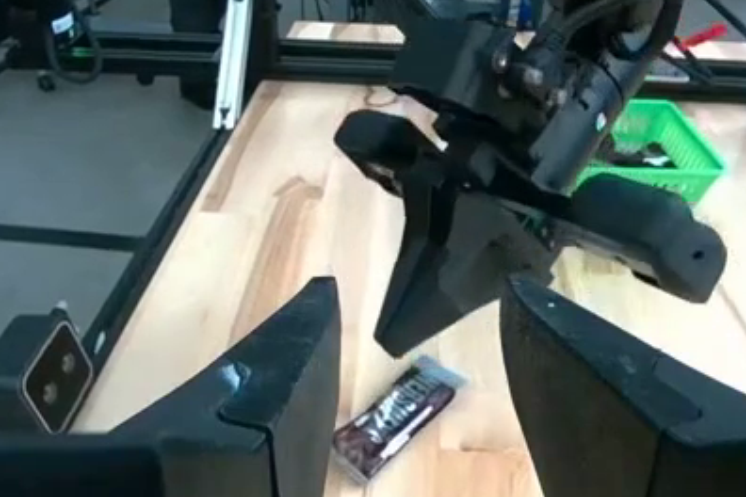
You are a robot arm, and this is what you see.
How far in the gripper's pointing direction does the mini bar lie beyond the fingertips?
15.8 cm in the pointing direction.
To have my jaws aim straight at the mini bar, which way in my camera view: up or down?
It's down.
